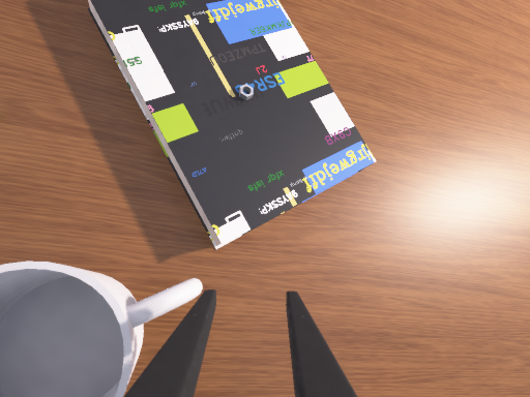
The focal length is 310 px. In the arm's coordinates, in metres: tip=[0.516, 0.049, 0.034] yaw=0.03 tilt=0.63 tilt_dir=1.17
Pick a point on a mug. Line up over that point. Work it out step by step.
Mug: pixel (74, 330)
Going straight down, the gripper lands at: (218, 294)
Offset right in the image: about -0.085 m
Offset up in the image: about -0.021 m
Image right, in the arm's axes = (cos(yaw), sin(yaw)) = (cos(0.03), sin(0.03)) = (1.000, 0.030)
Image up, in the arm's axes = (-sin(yaw), cos(yaw)) = (-0.030, 1.000)
Move = offset right * image right + offset up * image up = -0.085 * (1.000, 0.030) + (-0.021) * (-0.030, 1.000) = (-0.084, -0.024) m
Target = tip + move = (0.516, 0.049) + (-0.084, -0.024) = (0.432, 0.025) m
Distance to move = sqrt((-0.084)^2 + (-0.024)^2) = 0.087 m
Lined up before moving (within 0.02 m)? 0.087 >= 0.02, so no
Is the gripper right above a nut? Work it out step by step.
Nut: pixel (247, 89)
Going straight down, the gripper lands at: (218, 294)
Offset right in the image: about 0.008 m
Offset up in the image: about 0.148 m
Image right, in the arm's axes = (cos(yaw), sin(yaw)) = (cos(0.03), sin(0.03)) = (1.000, 0.030)
Image up, in the arm's axes = (-sin(yaw), cos(yaw)) = (-0.030, 1.000)
Move = offset right * image right + offset up * image up = 0.008 * (1.000, 0.030) + 0.148 * (-0.030, 1.000) = (0.004, 0.148) m
Target = tip + move = (0.516, 0.049) + (0.004, 0.148) = (0.520, 0.197) m
Distance to move = sqrt(0.004^2 + 0.148^2) = 0.148 m
Lined up (within 0.02 m)? 0.148 >= 0.02, so no
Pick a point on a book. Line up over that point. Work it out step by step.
Book: pixel (222, 127)
Going straight down, the gripper lands at: (218, 294)
Offset right in the image: about -0.009 m
Offset up in the image: about 0.114 m
Image right, in the arm's axes = (cos(yaw), sin(yaw)) = (cos(0.03), sin(0.03)) = (1.000, 0.030)
Image up, in the arm's axes = (-sin(yaw), cos(yaw)) = (-0.030, 1.000)
Move = offset right * image right + offset up * image up = -0.009 * (1.000, 0.030) + 0.114 * (-0.030, 1.000) = (-0.012, 0.114) m
Target = tip + move = (0.516, 0.049) + (-0.012, 0.114) = (0.504, 0.163) m
Distance to move = sqrt((-0.012)^2 + 0.114^2) = 0.115 m
Lined up before moving (within 0.02 m)? 0.115 >= 0.02, so no
